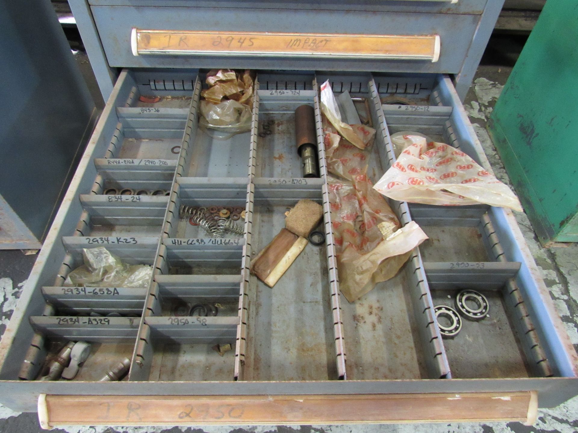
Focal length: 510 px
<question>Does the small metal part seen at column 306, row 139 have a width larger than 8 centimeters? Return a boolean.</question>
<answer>False</answer>
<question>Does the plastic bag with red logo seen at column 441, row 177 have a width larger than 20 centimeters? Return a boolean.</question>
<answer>False</answer>
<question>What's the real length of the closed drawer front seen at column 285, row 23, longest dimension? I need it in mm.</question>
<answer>625 millimeters or so.</answer>
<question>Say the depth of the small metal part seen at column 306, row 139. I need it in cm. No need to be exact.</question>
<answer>90 centimeters or so.</answer>
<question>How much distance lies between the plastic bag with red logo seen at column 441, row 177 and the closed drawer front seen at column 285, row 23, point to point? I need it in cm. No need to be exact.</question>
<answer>Estimated: 37 centimeters.</answer>
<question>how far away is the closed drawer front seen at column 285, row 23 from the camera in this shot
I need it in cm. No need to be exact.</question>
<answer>Around 85 centimeters.</answer>
